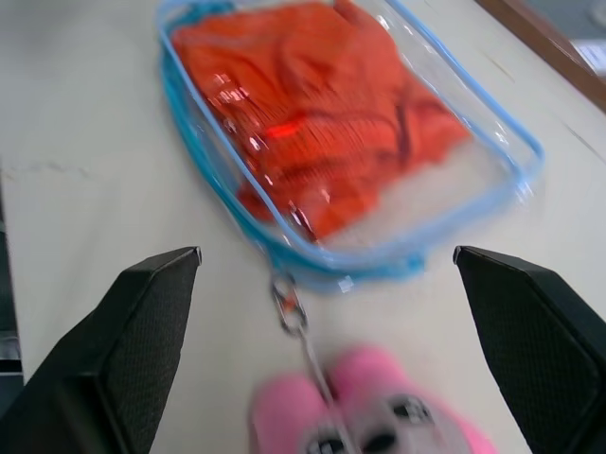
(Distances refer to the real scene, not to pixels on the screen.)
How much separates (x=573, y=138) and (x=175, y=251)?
13.10 inches

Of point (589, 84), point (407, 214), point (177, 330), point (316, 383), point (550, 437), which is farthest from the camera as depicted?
point (589, 84)

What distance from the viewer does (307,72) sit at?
0.237 metres

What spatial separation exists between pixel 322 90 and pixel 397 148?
6.0 cm

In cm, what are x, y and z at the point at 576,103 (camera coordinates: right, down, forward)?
(24.3, -10.7, 32.3)

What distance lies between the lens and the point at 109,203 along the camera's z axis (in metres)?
0.239

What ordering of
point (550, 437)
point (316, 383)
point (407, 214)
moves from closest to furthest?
point (550, 437) → point (316, 383) → point (407, 214)

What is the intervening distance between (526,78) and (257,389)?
1.152 ft

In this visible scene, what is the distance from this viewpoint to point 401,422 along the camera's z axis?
13.0cm

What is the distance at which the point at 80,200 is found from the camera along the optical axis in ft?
0.788

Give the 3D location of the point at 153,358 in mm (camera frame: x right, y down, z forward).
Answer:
(-27, 25, 70)

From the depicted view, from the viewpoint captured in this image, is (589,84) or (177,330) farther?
(589,84)

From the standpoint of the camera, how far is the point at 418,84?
28.2cm

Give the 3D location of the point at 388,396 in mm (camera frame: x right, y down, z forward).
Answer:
(35, 65, 141)

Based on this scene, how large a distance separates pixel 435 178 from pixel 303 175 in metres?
0.099

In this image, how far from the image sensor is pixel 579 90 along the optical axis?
1.086 feet

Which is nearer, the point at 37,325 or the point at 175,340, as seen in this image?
the point at 175,340

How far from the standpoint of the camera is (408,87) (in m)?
0.273

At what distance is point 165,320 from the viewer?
0.254 ft

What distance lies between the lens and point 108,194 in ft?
0.797

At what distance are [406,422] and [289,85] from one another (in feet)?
0.637

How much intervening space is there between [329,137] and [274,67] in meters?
0.064

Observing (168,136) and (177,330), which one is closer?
(177,330)
